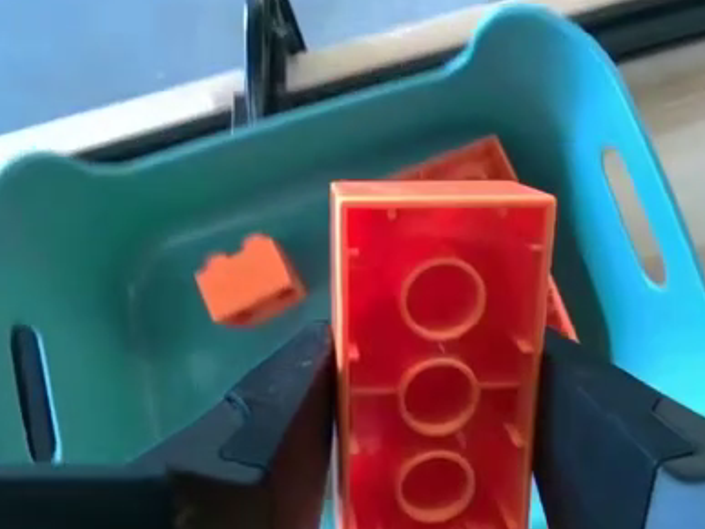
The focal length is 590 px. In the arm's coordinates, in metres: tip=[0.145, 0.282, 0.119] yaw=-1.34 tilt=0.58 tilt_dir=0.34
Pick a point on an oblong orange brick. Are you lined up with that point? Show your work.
Oblong orange brick: pixel (438, 371)
Where the gripper would land: (430, 352)
Gap right in the image: about 0.001 m
Gap up in the image: about -0.003 m
Image right, in the arm's axes = (cos(yaw), sin(yaw)) = (cos(-1.34), sin(-1.34)) = (0.229, -0.973)
Image up, in the arm's axes = (-sin(yaw), cos(yaw)) = (0.973, 0.229)
Move = gap right * image right + gap up * image up = 0.001 * (0.229, -0.973) + (-0.003) * (0.973, 0.229) = (-0.003, -0.002) m
Target = tip + move = (0.145, 0.282) + (-0.003, -0.002) = (0.142, 0.280) m
Distance to move = sqrt((-0.003)^2 + (-0.002)^2) = 0.004 m
Lined up (within 0.02 m)? 0.004 < 0.02, so yes
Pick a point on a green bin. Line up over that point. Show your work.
Green bin: pixel (81, 263)
Where the gripper would land: (430, 352)
Gap right in the image: about -0.135 m
Gap up in the image: about 0.041 m
Image right, in the arm's axes = (cos(yaw), sin(yaw)) = (cos(-1.34), sin(-1.34)) = (0.229, -0.973)
Image up, in the arm's axes = (-sin(yaw), cos(yaw)) = (0.973, 0.229)
Move = gap right * image right + gap up * image up = -0.135 * (0.229, -0.973) + 0.041 * (0.973, 0.229) = (0.009, 0.141) m
Target = tip + move = (0.145, 0.282) + (0.009, 0.141) = (0.154, 0.423) m
Distance to move = sqrt(0.009^2 + 0.141^2) = 0.141 m
Lined up already (within 0.02 m)? 0.141 >= 0.02, so no
